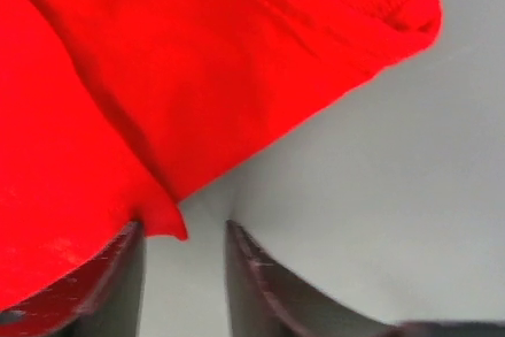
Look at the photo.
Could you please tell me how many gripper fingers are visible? Two gripper fingers are visible.
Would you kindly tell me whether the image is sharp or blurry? The image is rather blurry, especially around the dark shapes near the bottom.
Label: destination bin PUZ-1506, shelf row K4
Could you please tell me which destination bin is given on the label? The destination bin is PUZ-1506.
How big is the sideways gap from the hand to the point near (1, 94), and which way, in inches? It's 2.0 in to the left.
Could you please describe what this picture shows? A close-up of bright red fabric lying on a plain grey surface, with dark gripper fingers reaching in from the bottom edge near a corner of the cloth.
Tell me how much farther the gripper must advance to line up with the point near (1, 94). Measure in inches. The point near (1, 94): 0.7 in.
